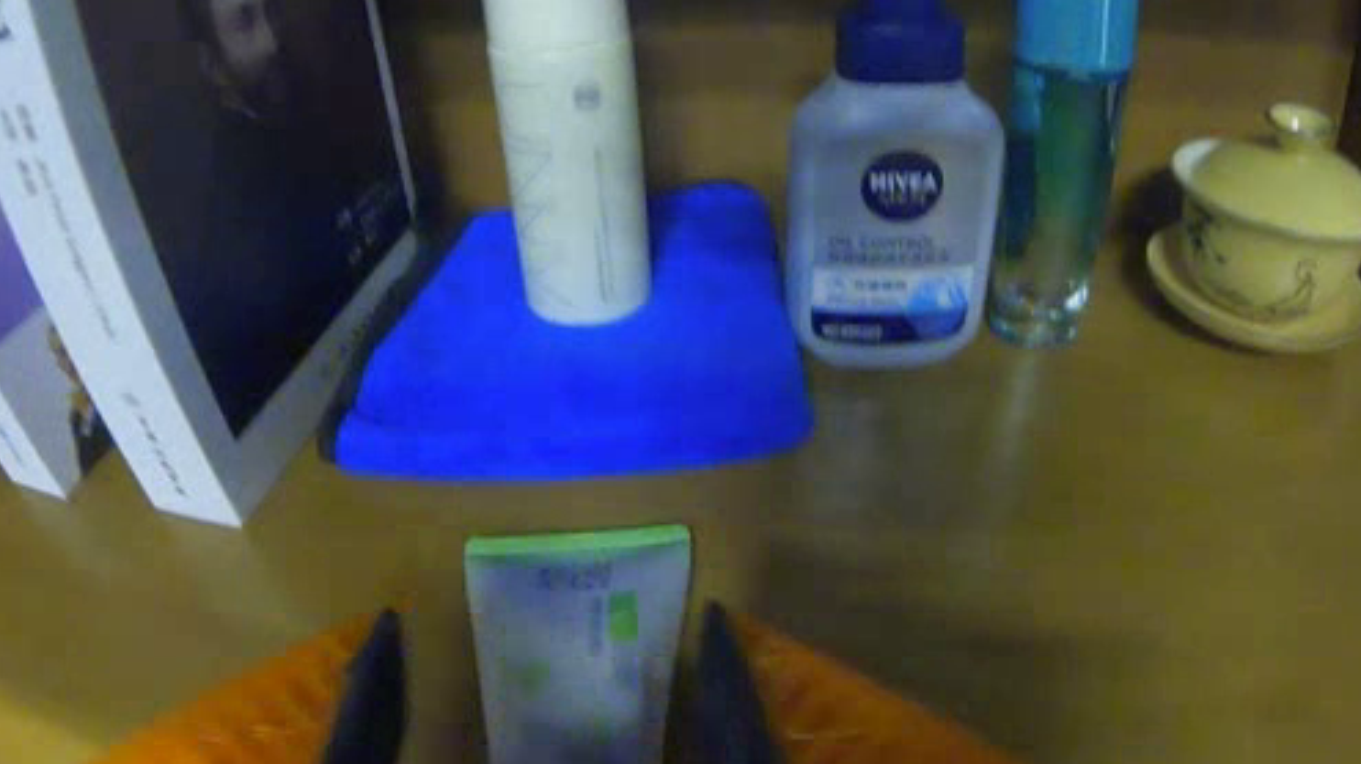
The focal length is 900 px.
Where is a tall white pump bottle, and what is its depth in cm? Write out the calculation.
Pixel: (559, 75)
Opposite edges: (491, 75), (633, 58)
Size in the image = √((633 − 491)² + (75 − 58)²) = 143 px
Physical size ≈ 4.2 cm
Distance from the camera = focal length × physical size ÷ size in the image = 900 × 4.2 ÷ 143 = 26.4 cm
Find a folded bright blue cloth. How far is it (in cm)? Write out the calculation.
Pixel: (576, 377)
Opposite edges: (367, 369), (785, 316)
Size in the image = √((785 − 367)² + (369 − 316)²) = 421 px
Physical size ≈ 12.5 cm
Distance from the camera = focal length × physical size ÷ size in the image = 900 × 12.5 ÷ 421 = 26.7 cm
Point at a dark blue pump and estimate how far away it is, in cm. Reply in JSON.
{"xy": [897, 188], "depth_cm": 23.2}
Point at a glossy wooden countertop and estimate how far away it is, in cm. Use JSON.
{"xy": [1128, 570], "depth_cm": 18.1}
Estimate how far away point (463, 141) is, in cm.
37.2
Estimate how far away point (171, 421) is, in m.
0.217
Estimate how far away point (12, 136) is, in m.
0.177
